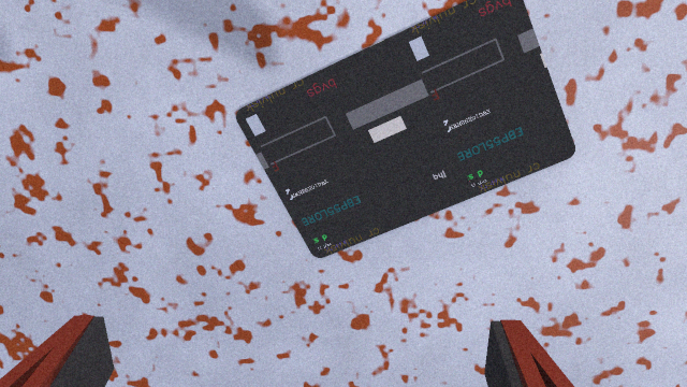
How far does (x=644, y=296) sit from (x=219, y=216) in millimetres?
138

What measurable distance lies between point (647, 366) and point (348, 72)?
141 mm

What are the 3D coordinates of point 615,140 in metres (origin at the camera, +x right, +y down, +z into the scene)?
(0.079, -0.015, 0.178)

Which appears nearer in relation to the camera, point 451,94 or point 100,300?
point 451,94

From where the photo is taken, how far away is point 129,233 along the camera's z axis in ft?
0.650

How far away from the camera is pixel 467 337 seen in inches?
8.16

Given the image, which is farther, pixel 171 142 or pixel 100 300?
pixel 100 300

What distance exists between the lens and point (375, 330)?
0.208 meters

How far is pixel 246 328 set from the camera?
0.210 meters

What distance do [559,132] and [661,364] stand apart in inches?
3.66

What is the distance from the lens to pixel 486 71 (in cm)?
17.1

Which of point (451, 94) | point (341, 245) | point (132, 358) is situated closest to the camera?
point (451, 94)

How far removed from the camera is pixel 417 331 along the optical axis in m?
0.207

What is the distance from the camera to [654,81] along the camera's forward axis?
6.71 inches

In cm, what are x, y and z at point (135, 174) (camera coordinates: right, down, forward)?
(-6.4, -0.6, 19.0)

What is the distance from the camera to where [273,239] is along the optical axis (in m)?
0.196
